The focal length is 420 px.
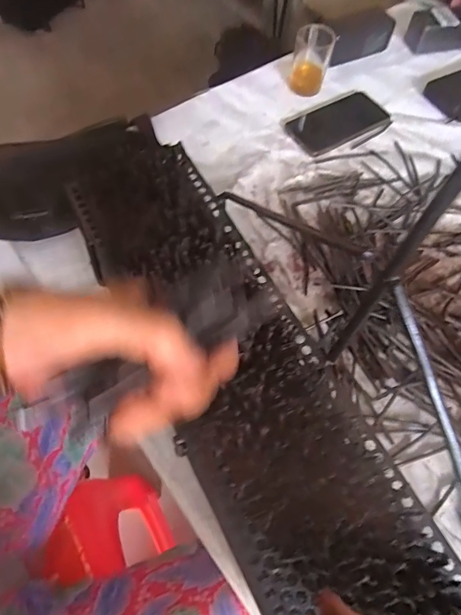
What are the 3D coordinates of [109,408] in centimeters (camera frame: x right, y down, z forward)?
(-5.8, 4.9, 20.2)

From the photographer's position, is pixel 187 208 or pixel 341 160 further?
pixel 341 160

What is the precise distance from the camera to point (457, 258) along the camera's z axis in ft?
1.793

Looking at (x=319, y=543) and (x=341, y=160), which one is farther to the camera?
(x=341, y=160)

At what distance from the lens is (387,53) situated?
76.4 cm

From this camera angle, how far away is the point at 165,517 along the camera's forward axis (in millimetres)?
905

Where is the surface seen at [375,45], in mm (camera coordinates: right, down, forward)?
(260, -467, 749)

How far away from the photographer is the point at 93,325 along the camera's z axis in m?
0.199

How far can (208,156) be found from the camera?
608 mm

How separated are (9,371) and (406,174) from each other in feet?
1.948

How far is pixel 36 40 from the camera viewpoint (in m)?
1.782

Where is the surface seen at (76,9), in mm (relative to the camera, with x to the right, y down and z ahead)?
(-651, -1261, 1777)

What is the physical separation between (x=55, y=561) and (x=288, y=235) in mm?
469

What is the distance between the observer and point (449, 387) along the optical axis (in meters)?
0.458

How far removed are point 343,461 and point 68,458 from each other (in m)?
0.332

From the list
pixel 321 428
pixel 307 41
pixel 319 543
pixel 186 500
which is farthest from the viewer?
pixel 307 41

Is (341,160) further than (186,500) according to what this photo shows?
Yes

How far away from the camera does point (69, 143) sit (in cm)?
48.4

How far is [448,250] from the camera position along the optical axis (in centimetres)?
55.1

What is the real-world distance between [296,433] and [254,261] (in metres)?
0.175

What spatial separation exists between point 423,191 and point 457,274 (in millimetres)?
140

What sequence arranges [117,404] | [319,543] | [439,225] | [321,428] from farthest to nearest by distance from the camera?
[439,225] → [321,428] → [319,543] → [117,404]

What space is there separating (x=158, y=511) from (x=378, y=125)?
0.853m
